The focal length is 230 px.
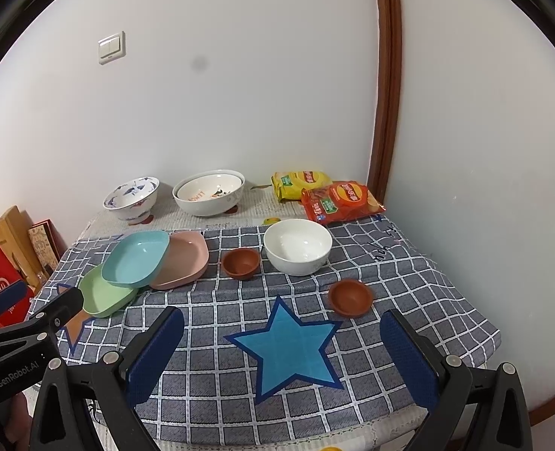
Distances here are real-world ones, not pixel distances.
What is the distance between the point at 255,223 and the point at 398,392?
45.0cm

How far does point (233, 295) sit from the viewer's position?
360 mm

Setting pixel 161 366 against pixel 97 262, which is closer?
pixel 161 366

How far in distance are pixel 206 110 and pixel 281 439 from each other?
729 mm

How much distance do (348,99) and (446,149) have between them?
334 millimetres

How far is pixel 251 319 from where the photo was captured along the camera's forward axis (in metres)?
0.34

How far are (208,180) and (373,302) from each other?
548 mm

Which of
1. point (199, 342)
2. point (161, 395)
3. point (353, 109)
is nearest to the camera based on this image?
point (161, 395)

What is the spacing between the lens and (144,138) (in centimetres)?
57.9

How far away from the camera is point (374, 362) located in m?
0.26

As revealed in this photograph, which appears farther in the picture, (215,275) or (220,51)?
(220,51)

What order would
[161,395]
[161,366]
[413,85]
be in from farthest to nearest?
1. [413,85]
2. [161,395]
3. [161,366]

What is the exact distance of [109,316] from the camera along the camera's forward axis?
320 mm

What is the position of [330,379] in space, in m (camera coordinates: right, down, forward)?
(0.069, 0.202, 0.253)

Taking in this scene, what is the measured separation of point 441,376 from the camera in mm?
52

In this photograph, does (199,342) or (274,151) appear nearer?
(199,342)

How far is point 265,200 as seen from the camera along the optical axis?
65.0 cm

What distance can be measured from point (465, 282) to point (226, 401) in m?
0.56

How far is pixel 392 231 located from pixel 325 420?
44.7 cm

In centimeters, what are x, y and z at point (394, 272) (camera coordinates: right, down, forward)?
(22.8, 8.9, 40.7)

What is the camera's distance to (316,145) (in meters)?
0.69

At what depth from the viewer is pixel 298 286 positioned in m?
0.37

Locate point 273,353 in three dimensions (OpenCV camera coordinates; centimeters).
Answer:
(-0.7, 17.8, 28.9)
